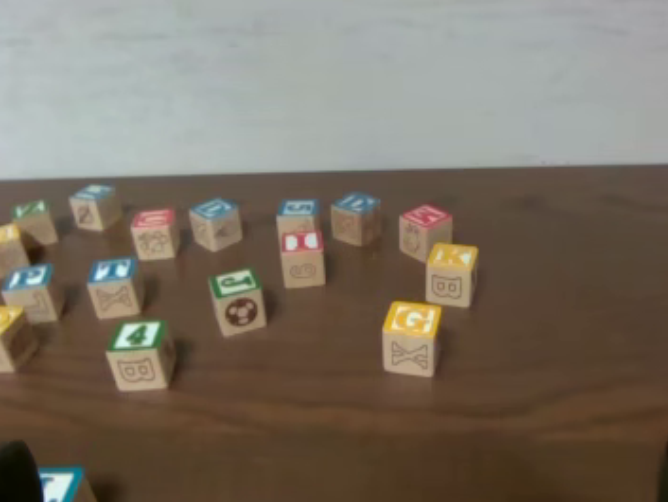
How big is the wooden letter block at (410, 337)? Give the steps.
True size: about 4.1 cm
Endpoints: (407, 374), (414, 303)
Size in the image = sqrt((414 - 407)^2 + (374 - 303)^2) = 71 px
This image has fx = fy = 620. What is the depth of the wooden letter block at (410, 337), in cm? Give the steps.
Distance from the camera = focal length * true size / size in the image = 620 * 4.1 / 71 = 35.8 cm
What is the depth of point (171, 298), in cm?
44.2
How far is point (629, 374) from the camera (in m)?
0.344
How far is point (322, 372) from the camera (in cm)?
36.5
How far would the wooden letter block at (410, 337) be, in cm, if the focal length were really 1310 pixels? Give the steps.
Distance from the camera = focal length * true size / size in the image = 1310 * 4.1 / 71 = 75.6 cm
